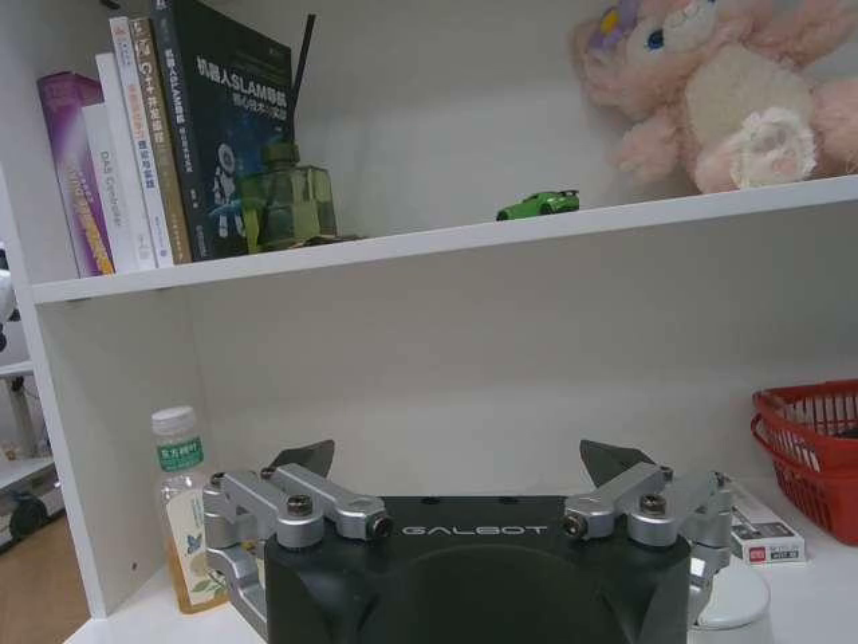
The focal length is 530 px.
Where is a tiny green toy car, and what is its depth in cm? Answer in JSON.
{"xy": [539, 204], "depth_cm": 47.6}
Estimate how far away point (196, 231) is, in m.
0.516
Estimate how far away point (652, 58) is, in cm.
53.2
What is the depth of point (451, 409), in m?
0.701
